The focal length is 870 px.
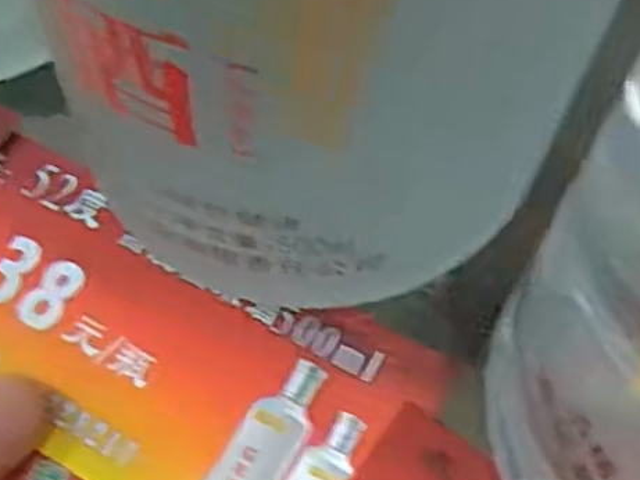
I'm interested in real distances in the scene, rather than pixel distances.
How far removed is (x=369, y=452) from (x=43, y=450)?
0.046m

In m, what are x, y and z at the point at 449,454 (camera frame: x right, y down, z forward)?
(0.018, 0.030, 0.123)

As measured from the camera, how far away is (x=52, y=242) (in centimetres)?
13.5

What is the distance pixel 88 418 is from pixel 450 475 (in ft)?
0.169

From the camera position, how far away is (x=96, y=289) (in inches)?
5.17

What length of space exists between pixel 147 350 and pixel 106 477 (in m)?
0.020

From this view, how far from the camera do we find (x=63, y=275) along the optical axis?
0.434 ft

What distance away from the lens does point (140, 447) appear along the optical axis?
0.120m

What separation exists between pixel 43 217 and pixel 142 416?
3.8 centimetres

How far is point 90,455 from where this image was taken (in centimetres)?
11.9

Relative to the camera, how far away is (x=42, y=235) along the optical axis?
5.35 inches

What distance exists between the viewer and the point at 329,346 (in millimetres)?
129

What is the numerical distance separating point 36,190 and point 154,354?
3.6cm

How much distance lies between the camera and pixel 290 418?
0.406 feet

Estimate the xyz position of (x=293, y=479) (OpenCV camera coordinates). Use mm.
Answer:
(-4, 33, 119)

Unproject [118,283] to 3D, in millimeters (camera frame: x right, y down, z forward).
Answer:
(-31, 7, 132)

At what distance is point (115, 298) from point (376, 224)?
0.152ft

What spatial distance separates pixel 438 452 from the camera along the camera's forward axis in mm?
123
